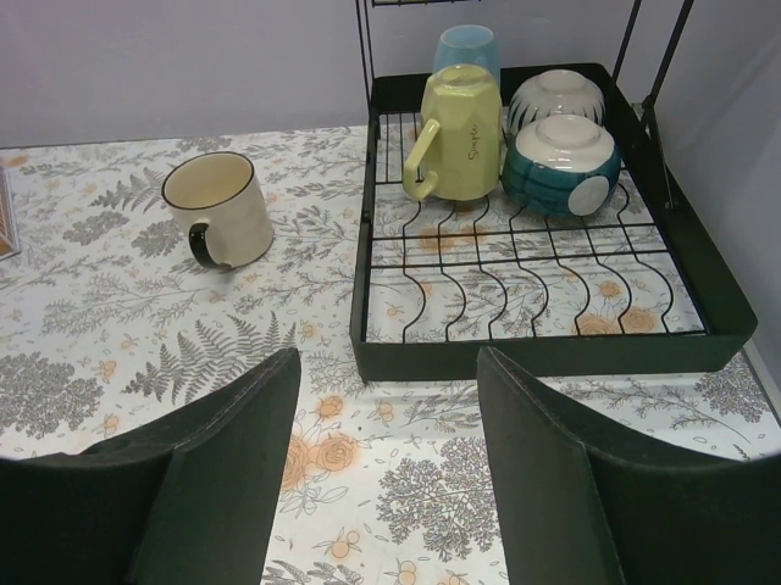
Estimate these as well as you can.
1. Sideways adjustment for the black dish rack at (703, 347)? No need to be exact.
Right 22 cm
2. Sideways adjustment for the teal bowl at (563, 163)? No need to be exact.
Right 16 cm
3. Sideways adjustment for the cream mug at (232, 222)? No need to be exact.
Left 15 cm
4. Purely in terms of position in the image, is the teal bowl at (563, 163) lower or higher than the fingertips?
Higher
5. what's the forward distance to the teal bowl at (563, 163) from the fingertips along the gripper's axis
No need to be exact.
About 30 cm
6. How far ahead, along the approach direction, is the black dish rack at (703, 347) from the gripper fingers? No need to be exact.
About 11 cm
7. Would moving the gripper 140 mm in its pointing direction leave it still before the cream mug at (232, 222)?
Yes
